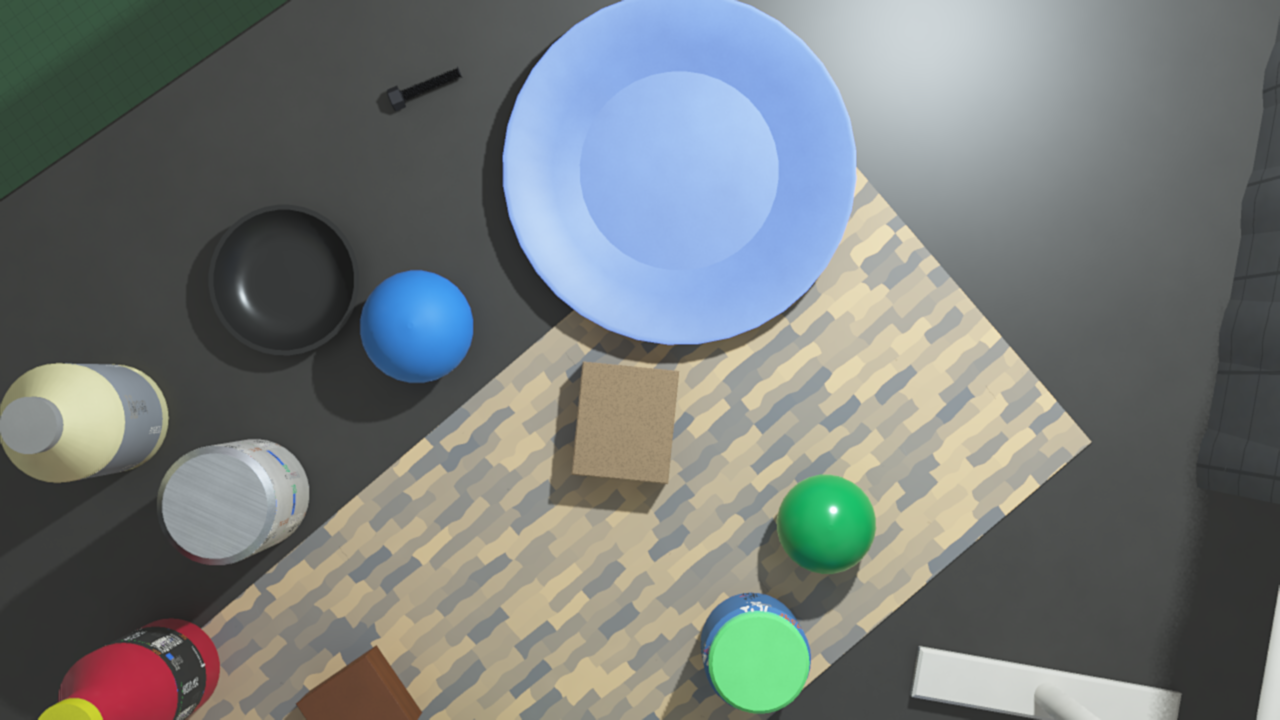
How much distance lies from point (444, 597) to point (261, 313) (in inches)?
8.08

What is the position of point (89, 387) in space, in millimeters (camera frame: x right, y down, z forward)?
(-300, 15, 1130)

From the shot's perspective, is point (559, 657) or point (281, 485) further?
point (559, 657)

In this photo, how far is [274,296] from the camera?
4.128 feet

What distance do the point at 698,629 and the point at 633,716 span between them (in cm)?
6.6

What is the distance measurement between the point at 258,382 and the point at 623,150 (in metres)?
0.263

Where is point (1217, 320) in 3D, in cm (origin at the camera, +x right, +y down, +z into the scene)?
(35.2, -2.4, 126.1)

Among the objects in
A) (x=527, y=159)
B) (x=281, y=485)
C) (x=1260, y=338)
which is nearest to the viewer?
(x=1260, y=338)

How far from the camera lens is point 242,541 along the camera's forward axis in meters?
1.139

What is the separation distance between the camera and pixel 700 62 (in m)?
1.254

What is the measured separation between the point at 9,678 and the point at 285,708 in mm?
169

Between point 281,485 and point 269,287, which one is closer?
point 281,485

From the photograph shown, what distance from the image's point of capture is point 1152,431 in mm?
1261

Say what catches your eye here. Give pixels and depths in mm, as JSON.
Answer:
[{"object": "can", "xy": [232, 500], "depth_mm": 1140}, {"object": "jar", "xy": [755, 653], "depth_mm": 1164}]

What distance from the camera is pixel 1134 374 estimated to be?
4.138ft

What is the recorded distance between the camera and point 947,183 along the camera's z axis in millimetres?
1262

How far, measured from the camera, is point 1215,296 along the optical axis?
1.262 m

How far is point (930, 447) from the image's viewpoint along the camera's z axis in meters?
1.259
